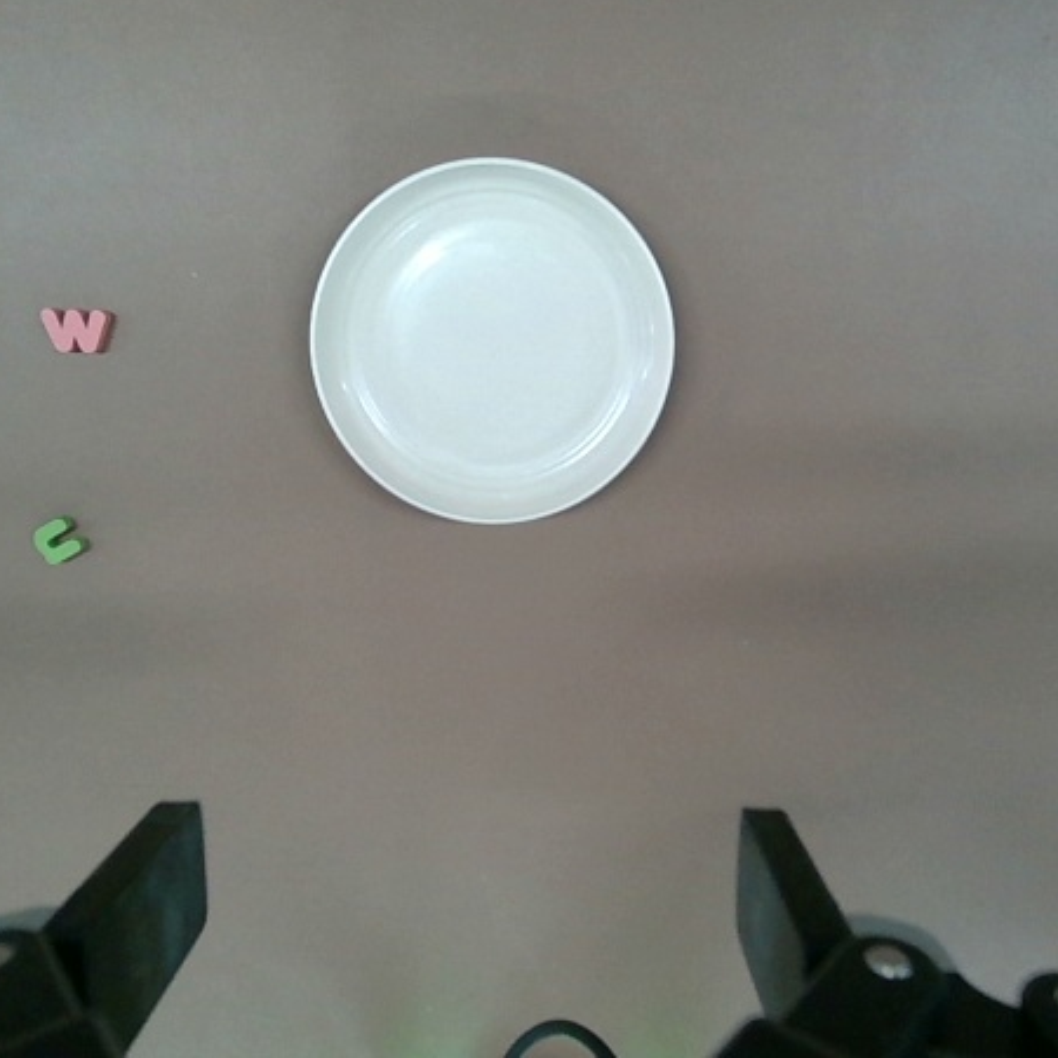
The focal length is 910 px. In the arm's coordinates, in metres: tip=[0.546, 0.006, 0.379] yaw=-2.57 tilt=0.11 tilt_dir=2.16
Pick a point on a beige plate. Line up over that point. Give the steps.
Beige plate: pixel (490, 339)
Where the gripper would land: (512, 451)
Error right in the picture: about -0.012 m
Error up in the picture: about 0.065 m
Picture right, in the arm's axes = (cos(yaw), sin(yaw)) = (cos(-2.57), sin(-2.57)) = (-0.841, -0.541)
Picture up, in the arm's axes = (-sin(yaw), cos(yaw)) = (0.541, -0.841)
Move = error right * picture right + error up * picture up = -0.012 * (-0.841, -0.541) + 0.065 * (0.541, -0.841) = (0.045, -0.048) m
Goal = tip + move = (0.546, 0.006) + (0.045, -0.048) = (0.591, -0.042) m
Distance to move = sqrt(0.045^2 + (-0.048)^2) = 0.066 m
Lined up before the move (within 0.02 m)? 0.066 >= 0.02, so no
